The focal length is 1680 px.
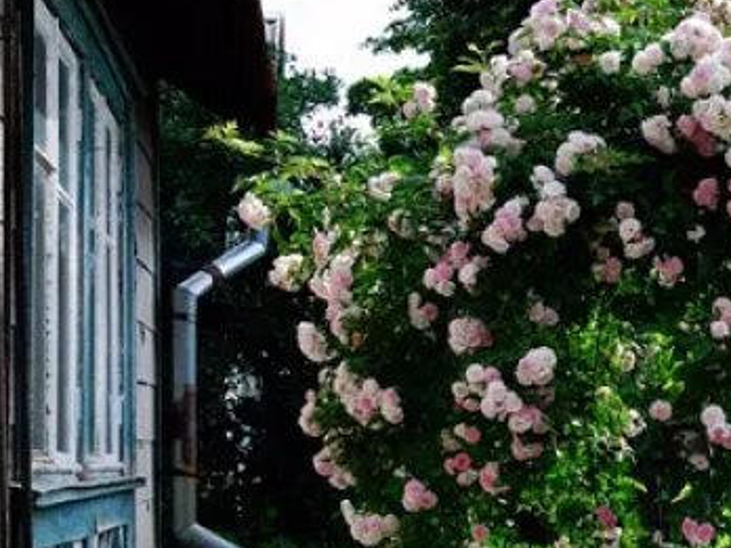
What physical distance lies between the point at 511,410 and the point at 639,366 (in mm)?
665

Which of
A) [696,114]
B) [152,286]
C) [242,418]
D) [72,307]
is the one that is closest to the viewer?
[696,114]

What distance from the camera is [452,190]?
13.6 feet

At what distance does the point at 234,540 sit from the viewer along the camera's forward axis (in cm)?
1215

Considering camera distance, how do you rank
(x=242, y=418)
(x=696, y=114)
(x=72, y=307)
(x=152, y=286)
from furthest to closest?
1. (x=242, y=418)
2. (x=152, y=286)
3. (x=72, y=307)
4. (x=696, y=114)

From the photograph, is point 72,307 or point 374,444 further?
point 72,307

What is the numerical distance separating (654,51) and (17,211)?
149 centimetres

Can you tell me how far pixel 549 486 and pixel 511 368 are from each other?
0.47 m

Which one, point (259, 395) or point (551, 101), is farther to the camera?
point (259, 395)

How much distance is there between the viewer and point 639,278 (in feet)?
13.4

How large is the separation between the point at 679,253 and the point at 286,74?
11535 mm

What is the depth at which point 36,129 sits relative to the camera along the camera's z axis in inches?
192

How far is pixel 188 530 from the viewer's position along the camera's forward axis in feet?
31.9

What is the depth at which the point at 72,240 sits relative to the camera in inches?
217

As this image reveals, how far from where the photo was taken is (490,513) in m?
4.26

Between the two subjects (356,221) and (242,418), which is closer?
(356,221)

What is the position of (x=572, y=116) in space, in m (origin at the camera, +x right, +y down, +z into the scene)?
(0.49, -0.38, 4.01)

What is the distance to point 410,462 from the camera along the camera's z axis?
169 inches

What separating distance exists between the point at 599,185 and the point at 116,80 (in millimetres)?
3209

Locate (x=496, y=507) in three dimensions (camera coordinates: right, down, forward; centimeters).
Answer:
(33, 60, 427)

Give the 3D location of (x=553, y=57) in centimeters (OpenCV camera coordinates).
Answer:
(46, -54, 416)

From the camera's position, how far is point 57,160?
529 cm

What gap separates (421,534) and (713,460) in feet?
2.56
